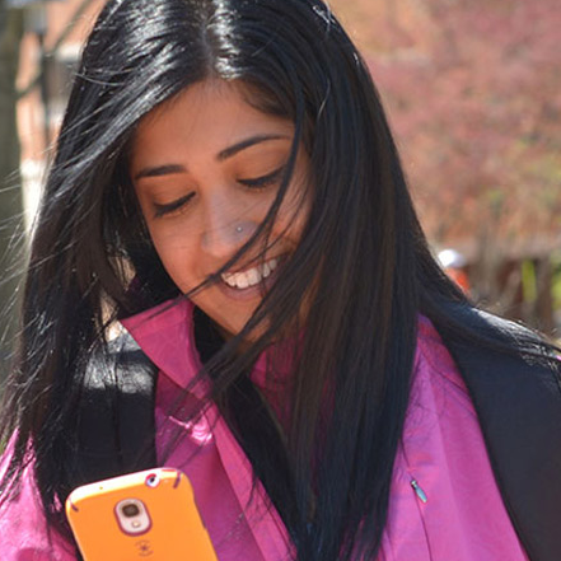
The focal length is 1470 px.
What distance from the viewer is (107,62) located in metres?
1.81

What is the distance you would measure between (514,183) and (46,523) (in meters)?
19.2

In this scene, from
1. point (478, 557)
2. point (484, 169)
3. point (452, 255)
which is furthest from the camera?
point (484, 169)

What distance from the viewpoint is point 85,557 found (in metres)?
1.43

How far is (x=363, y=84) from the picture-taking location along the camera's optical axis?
71.6 inches

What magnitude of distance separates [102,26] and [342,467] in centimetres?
63

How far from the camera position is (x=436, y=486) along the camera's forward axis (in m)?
1.70

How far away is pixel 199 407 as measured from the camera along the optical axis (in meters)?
1.78

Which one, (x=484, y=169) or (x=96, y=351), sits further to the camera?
(x=484, y=169)

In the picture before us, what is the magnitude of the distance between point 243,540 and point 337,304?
1.01 feet

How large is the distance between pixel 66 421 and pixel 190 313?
0.21m

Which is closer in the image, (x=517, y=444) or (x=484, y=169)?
(x=517, y=444)

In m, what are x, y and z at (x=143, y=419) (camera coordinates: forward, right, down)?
(1.78, -0.17, 0.17)

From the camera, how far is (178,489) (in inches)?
55.6

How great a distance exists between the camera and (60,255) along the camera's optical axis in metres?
1.89

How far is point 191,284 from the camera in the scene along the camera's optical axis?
180 centimetres

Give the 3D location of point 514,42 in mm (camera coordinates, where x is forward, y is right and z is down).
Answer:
(20389, 3217, -3265)

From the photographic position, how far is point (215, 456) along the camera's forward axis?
1.77 m

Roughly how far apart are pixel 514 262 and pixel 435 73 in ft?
55.5

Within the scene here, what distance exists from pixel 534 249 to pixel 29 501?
24.8m

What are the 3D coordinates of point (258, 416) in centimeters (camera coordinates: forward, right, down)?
(182, -3, 17)

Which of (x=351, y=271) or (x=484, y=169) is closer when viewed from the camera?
(x=351, y=271)

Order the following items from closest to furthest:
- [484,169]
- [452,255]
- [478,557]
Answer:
1. [478,557]
2. [452,255]
3. [484,169]
